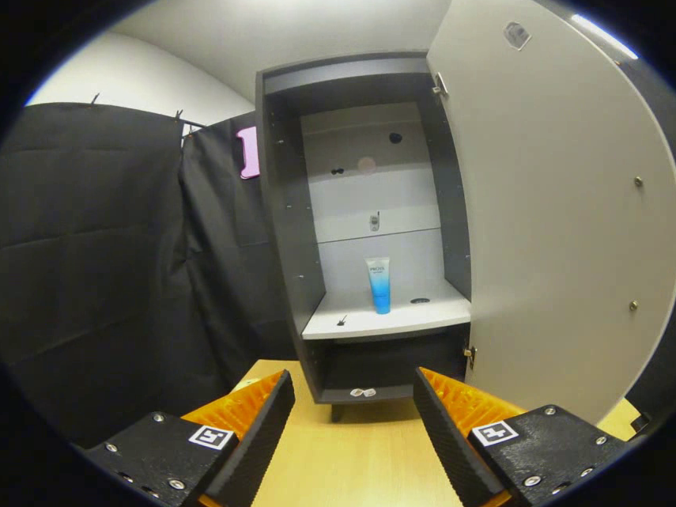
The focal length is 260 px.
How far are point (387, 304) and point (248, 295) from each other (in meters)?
0.623

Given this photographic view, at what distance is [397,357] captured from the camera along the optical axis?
60.9 centimetres

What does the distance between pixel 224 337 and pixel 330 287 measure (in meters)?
0.570

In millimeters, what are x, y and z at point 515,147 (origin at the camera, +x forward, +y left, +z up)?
(219, -197, 142)

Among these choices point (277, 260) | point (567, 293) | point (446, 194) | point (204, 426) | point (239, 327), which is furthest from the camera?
point (239, 327)

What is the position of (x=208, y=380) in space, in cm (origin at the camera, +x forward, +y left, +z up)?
(85.4, 55.0, -58.6)

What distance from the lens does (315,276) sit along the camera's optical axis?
0.639m

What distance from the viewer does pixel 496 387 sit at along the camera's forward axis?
0.985 ft

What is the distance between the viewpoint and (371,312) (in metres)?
0.533

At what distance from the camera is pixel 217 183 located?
3.306 ft

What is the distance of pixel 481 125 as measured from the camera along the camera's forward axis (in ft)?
0.918

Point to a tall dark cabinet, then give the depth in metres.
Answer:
(287, 229), 0.490 metres

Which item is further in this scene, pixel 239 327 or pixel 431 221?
pixel 239 327

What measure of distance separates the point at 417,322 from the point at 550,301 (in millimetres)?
268

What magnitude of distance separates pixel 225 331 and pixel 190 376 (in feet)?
0.908

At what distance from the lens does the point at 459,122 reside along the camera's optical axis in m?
0.341

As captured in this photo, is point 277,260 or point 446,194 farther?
point 446,194

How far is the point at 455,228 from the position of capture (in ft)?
1.690

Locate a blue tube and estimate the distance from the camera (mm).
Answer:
(380, 284), 523 mm
